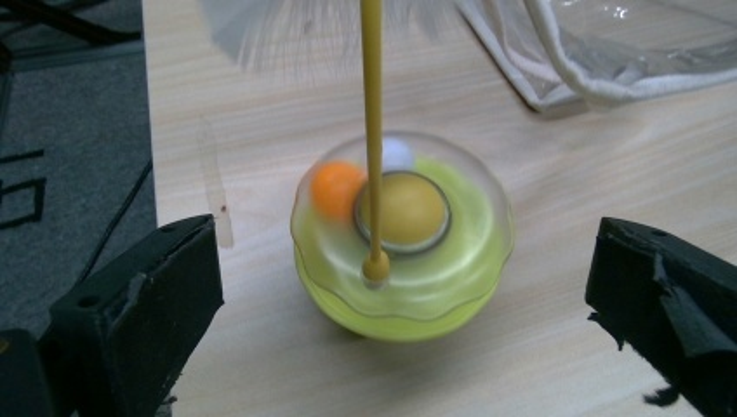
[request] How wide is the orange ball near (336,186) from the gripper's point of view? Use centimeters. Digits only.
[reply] 2.0
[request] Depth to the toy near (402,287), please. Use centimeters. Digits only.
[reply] 13.1
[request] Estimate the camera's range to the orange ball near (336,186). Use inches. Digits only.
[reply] 5.9
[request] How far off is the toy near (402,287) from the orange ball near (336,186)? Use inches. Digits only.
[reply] 1.9
